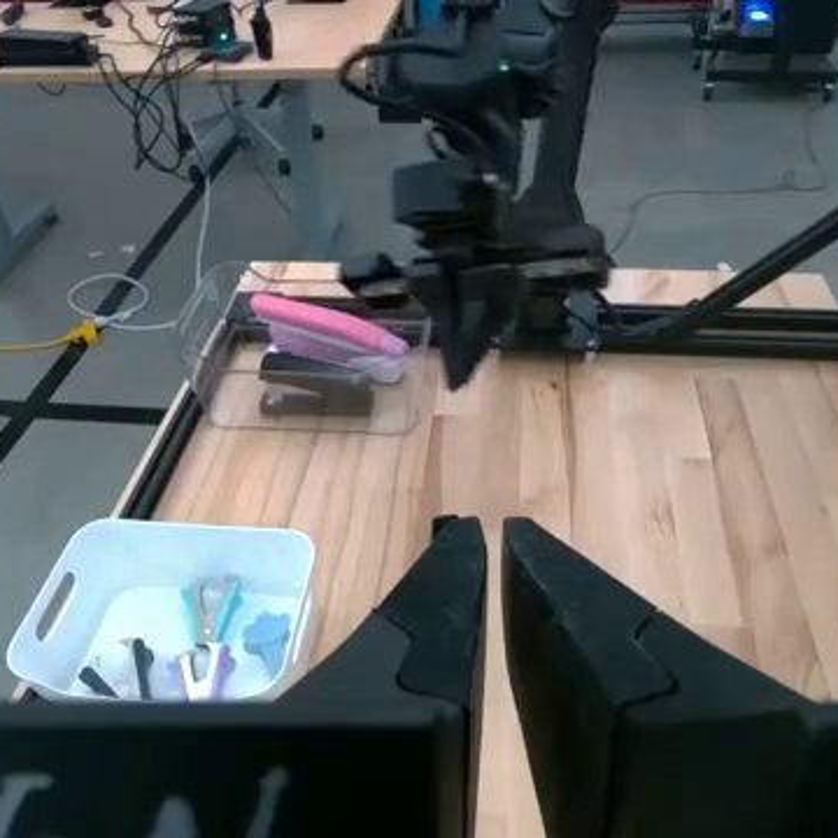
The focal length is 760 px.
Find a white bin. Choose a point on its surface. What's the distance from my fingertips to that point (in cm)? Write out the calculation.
Where the fingertips would meet: pixel (497, 558), depth ≈ 11.0 cm
White bin: pixel (129, 566), depth ≈ 62.0 cm
Forward = object depth - fingertip depth = 62.0 - 11.0 = 51.0 cm
Right of the fingertips ≈ -25.6 cm
Down from the fingertips ≈ 9.7 cm
Distance = √(forward² + right² + down²) = √(51.0² + (-25.6)² + 9.7²) = 57.9 cm
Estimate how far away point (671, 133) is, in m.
3.411
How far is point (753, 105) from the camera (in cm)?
362.4
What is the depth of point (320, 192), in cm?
279.9
